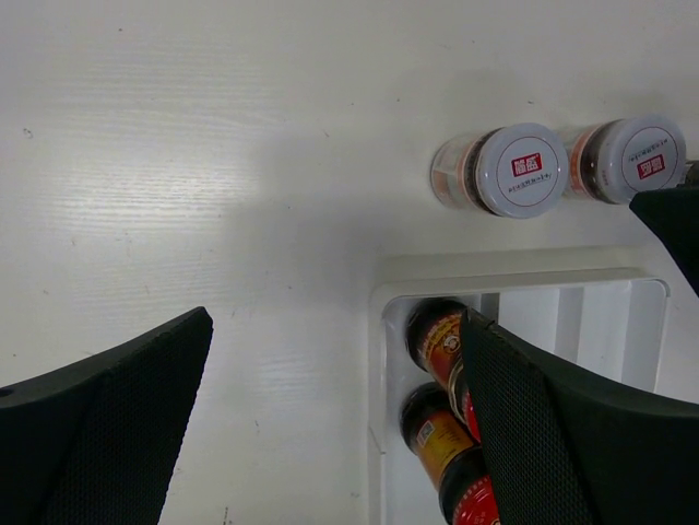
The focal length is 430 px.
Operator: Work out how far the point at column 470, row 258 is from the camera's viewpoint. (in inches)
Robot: 15.0 inches.
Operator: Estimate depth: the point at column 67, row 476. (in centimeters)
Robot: 7.4 centimeters.
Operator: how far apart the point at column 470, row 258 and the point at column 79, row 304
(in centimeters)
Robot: 32.2 centimeters.
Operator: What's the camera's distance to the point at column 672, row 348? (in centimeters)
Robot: 44.2 centimeters.
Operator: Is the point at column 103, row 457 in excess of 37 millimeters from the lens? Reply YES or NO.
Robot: YES.
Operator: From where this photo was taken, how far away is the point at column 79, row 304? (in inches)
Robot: 12.9 inches.
